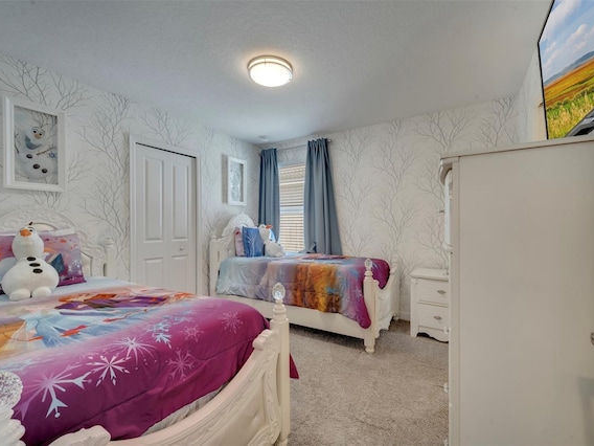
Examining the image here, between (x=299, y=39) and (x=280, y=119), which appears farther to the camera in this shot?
(x=280, y=119)

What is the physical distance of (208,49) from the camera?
1989mm

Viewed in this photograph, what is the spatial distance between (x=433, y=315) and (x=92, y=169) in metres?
3.58

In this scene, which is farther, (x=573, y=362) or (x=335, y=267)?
(x=335, y=267)

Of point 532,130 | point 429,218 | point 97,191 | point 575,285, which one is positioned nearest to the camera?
point 575,285

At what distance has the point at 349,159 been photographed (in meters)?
3.62

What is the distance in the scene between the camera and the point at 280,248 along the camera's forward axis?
348 centimetres

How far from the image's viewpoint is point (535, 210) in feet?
2.77

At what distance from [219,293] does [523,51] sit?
12.2 feet

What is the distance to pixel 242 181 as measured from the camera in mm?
4062

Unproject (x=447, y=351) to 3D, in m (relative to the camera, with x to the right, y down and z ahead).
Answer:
(1.37, 1.16, 2.36)

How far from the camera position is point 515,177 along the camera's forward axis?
0.88m

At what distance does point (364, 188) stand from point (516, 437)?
2897 millimetres

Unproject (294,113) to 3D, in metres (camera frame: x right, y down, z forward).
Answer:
(-0.02, -1.28, 3.11)

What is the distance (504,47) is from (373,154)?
1.67 meters

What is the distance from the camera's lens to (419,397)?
1.75 metres

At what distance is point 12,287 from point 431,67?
3274 mm

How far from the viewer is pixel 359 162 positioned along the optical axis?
3545 millimetres

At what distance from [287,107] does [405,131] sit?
4.86 ft

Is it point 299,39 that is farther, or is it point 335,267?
point 335,267

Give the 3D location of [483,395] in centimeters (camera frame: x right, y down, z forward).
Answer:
(68, 62, 94)

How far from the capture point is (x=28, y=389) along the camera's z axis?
70cm

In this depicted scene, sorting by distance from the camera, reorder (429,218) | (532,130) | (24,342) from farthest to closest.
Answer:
(429,218) → (532,130) → (24,342)
